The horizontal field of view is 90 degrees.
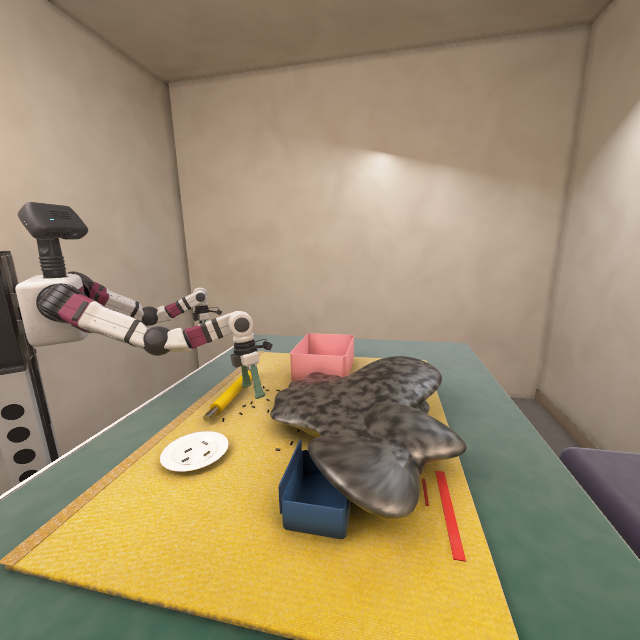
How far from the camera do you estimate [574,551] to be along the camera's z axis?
50.9 cm

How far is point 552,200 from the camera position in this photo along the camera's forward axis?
2237mm

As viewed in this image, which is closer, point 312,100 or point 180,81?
point 312,100

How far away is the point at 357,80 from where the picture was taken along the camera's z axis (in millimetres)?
2320

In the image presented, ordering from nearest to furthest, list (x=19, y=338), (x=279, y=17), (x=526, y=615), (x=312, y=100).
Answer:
(x=526, y=615)
(x=19, y=338)
(x=279, y=17)
(x=312, y=100)

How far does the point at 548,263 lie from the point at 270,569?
266.1 centimetres

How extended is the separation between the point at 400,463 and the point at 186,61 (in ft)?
9.736

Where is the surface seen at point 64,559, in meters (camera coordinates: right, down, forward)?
(-0.400, 0.375, 0.498)

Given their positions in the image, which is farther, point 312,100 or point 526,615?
point 312,100

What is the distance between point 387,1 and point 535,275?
6.502ft

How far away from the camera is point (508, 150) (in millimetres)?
2225

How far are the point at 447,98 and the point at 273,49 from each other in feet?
4.106

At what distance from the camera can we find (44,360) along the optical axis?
5.796 feet

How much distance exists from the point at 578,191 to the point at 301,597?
2.668 m

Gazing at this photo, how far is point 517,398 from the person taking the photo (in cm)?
257.5

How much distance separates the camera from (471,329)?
100.05 inches

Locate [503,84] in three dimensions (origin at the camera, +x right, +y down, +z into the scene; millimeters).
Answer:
(1237, -1587, 2148)

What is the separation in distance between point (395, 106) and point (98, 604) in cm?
282.4

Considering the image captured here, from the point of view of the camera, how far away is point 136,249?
2.388 meters

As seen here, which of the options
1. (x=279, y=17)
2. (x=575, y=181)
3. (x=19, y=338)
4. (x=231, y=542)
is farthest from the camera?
(x=575, y=181)

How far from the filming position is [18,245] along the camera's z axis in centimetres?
162.6

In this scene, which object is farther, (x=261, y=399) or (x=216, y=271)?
(x=216, y=271)

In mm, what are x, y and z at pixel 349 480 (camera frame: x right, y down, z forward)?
(48, 261, 518)
